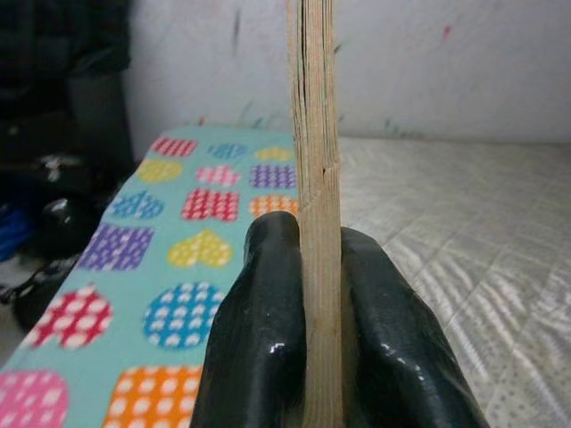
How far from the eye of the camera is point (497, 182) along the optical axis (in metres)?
1.11

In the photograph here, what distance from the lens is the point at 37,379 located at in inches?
18.26

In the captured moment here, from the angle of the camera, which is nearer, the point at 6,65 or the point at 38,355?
the point at 38,355

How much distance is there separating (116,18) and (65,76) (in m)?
0.20

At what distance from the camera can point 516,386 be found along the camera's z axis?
1.628ft

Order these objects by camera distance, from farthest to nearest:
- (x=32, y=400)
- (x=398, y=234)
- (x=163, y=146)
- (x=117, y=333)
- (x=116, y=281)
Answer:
(x=163, y=146), (x=398, y=234), (x=116, y=281), (x=117, y=333), (x=32, y=400)

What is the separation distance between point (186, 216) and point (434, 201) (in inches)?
25.14

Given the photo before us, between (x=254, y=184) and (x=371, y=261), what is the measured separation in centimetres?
91.0

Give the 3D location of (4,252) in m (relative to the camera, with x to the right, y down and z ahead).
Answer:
(-0.920, 0.131, 1.161)

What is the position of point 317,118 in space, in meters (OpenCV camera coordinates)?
(0.005, -0.019, 0.071)

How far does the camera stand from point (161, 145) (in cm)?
112.0

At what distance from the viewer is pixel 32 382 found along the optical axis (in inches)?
18.10

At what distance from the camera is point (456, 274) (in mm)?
701

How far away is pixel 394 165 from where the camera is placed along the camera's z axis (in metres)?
1.17

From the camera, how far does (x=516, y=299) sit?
651 mm

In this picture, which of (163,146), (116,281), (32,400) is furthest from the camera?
(163,146)

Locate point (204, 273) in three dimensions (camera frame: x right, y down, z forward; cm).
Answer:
(-15.4, 11.1, 65.8)

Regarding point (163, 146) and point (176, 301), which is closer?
point (176, 301)

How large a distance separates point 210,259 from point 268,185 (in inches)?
12.98

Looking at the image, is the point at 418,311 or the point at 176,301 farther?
the point at 176,301

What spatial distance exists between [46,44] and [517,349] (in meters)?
1.13

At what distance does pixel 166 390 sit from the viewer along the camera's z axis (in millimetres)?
463

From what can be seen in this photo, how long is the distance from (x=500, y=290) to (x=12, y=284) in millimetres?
1321
